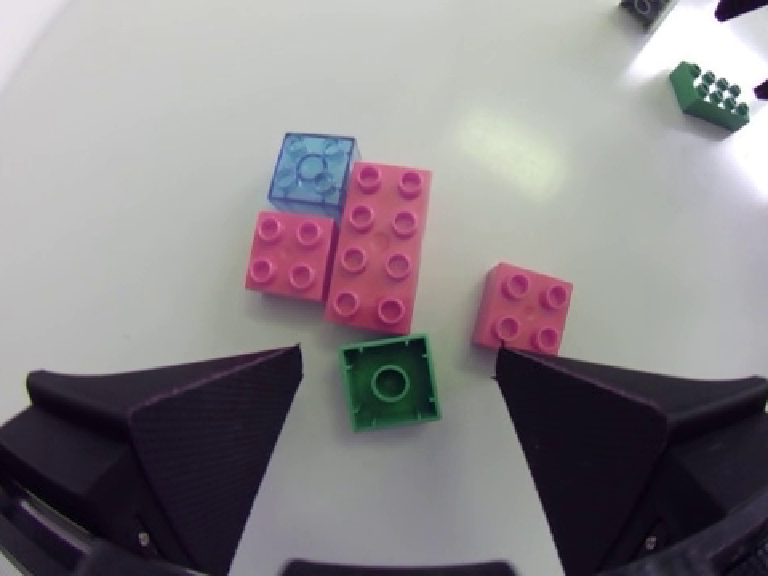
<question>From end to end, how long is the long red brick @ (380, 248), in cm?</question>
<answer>6.2 cm</answer>
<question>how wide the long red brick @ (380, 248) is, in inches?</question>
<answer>1.2 in</answer>
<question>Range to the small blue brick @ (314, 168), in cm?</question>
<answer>14.0 cm</answer>
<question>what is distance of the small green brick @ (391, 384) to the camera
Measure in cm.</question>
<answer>12.6 cm</answer>
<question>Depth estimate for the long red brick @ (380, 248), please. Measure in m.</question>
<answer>0.132 m</answer>
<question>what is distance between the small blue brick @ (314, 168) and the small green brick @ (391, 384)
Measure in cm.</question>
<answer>8.8 cm</answer>
